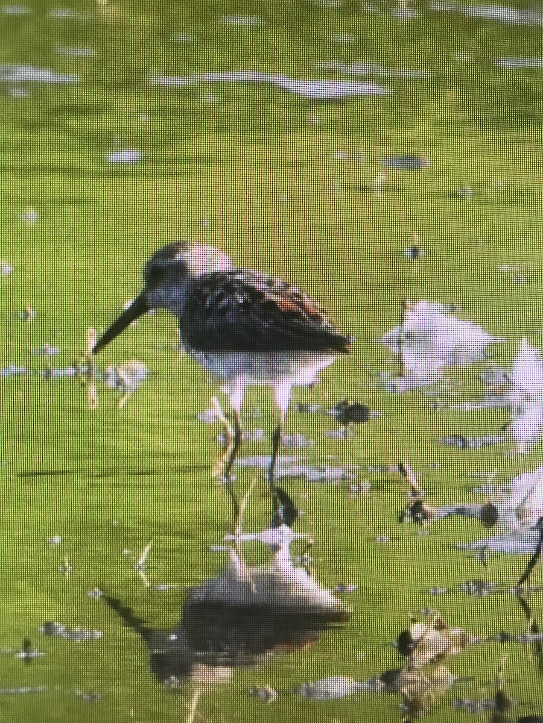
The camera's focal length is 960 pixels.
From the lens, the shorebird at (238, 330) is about 47.4 cm away.
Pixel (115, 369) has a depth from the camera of 47.0 cm.
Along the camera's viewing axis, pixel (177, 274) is 47.6 cm out.
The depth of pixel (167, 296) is 47.6 cm.
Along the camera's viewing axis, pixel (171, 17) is 46.7 cm out.
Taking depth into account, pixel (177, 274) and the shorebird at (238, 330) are 4.1 cm apart.
